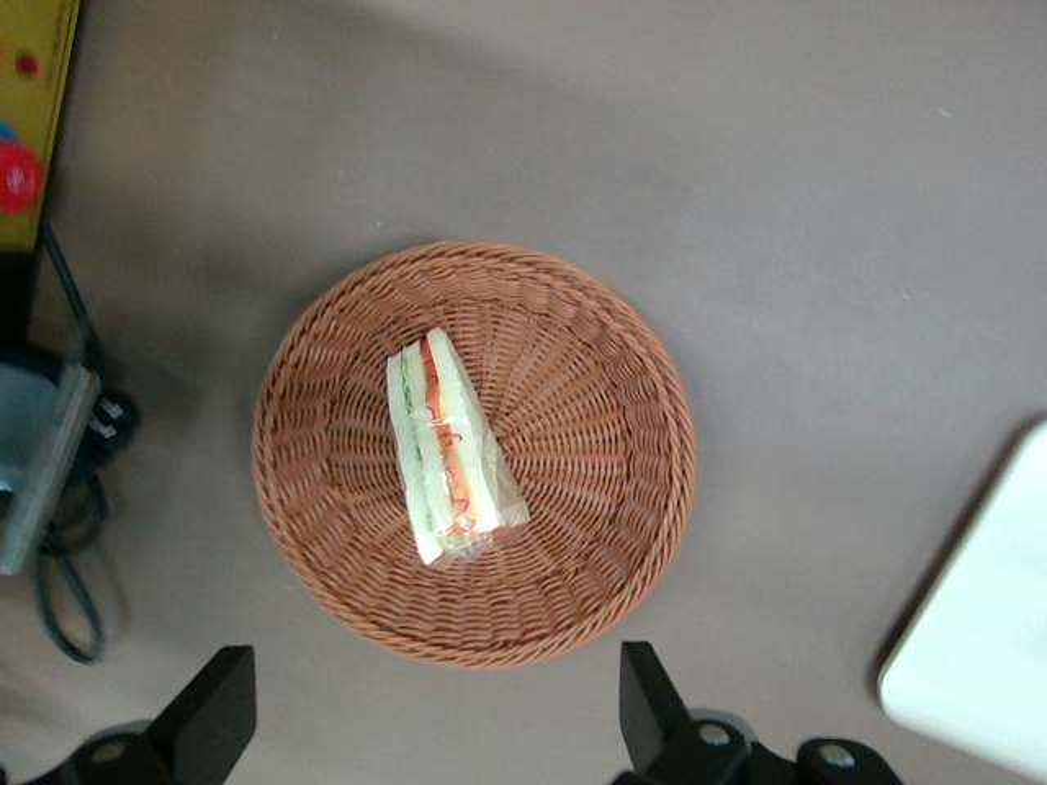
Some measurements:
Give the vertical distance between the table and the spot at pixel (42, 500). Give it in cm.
~7.5 centimetres
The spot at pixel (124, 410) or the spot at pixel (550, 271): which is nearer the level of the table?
the spot at pixel (124, 410)
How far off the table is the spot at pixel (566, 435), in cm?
~1.6 centimetres
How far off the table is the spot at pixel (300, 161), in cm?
~0.0 centimetres
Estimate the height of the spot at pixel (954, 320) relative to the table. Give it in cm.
~0.0 centimetres
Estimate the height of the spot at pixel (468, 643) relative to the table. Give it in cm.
~4.6 centimetres
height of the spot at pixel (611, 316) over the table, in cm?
~5.9 centimetres
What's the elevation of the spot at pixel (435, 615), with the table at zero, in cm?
~3.1 centimetres
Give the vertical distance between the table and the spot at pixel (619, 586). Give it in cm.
~5.1 centimetres
